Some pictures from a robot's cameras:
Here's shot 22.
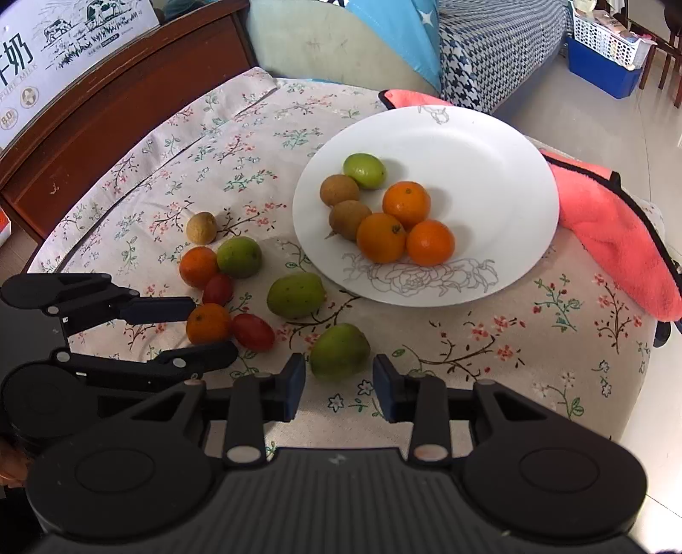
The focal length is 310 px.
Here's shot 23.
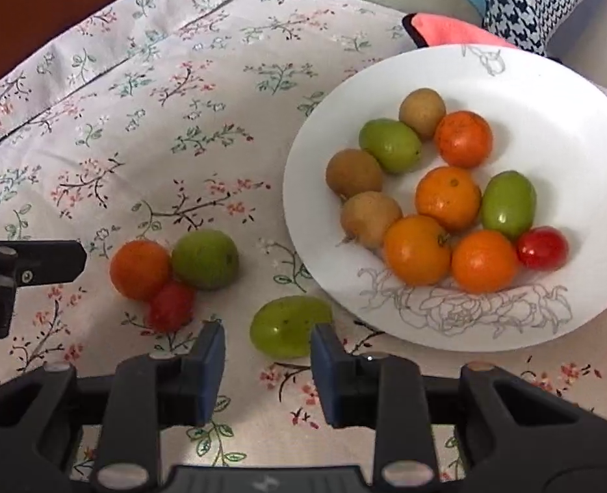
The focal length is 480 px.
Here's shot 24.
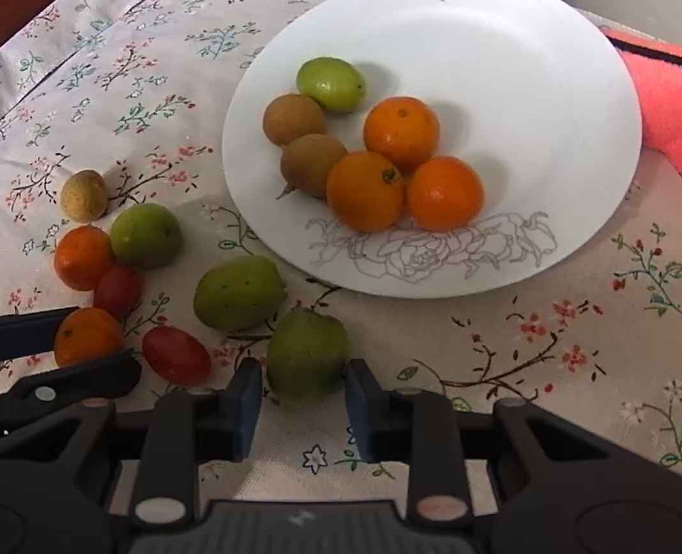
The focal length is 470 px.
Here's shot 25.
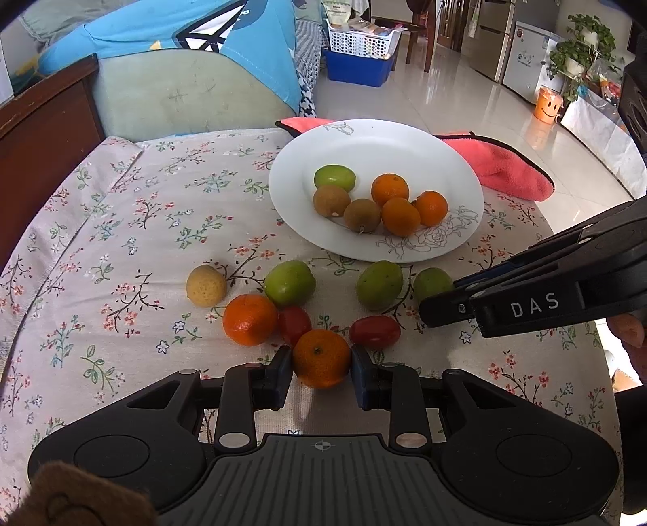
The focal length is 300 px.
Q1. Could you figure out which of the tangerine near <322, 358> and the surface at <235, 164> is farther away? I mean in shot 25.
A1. Probably the surface at <235, 164>.

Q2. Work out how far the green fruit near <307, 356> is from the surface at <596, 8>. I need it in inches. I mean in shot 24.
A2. Roughly 38.0 inches in a straight line.

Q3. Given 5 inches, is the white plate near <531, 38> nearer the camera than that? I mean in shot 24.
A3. No

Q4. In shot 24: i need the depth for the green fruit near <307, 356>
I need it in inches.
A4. Maybe 5.6 inches.

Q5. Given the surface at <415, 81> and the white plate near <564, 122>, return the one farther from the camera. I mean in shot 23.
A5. The surface at <415, 81> is the more distant one.

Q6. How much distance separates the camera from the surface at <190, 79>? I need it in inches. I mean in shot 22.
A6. Looks like 14.5 inches.

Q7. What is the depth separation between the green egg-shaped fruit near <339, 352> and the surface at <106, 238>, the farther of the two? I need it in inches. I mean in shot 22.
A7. About 5.8 inches.

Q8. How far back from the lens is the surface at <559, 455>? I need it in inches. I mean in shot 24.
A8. I'd estimate 3.0 inches.

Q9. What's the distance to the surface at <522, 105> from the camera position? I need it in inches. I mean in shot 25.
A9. Its depth is about 68.1 inches.

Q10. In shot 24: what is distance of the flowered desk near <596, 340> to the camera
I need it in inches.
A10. Looks like 6.6 inches.

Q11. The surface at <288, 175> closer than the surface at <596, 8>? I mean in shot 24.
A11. Yes

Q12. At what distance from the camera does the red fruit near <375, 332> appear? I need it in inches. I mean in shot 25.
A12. About 6.8 inches.

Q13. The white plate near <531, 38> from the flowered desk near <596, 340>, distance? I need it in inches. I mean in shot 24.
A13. About 6.1 inches, straight-line.

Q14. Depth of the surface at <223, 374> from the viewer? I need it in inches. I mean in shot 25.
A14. Depth: 6.7 inches.

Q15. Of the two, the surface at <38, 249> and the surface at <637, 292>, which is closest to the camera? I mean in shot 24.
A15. The surface at <637, 292> is the nearer one.

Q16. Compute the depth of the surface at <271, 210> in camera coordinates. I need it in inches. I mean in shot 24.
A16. Roughly 8.2 inches.

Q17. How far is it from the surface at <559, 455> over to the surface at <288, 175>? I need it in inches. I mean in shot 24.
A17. About 6.3 inches.

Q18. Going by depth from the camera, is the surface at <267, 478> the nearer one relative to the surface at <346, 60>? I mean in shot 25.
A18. Yes

